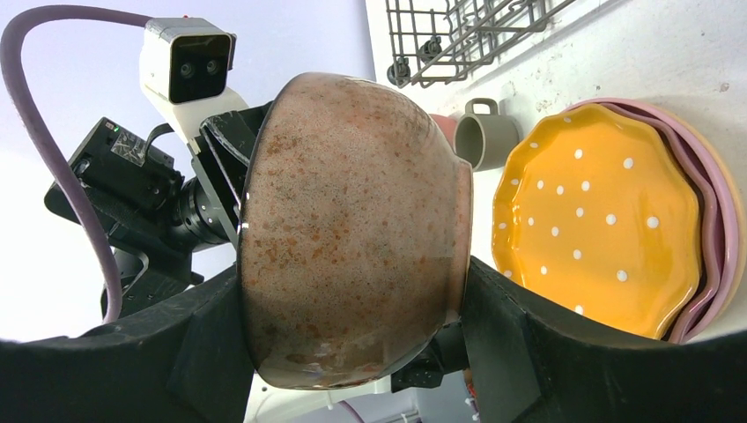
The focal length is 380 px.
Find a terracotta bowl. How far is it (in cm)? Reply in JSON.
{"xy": [356, 207], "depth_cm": 10.9}
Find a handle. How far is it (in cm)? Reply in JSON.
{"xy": [486, 101], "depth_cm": 44.1}
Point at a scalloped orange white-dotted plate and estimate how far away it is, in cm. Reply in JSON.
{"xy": [597, 231], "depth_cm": 28.6}
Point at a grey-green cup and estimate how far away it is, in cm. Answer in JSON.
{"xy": [486, 137], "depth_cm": 40.5}
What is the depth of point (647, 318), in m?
0.25
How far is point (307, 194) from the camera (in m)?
0.11
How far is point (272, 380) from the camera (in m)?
0.12
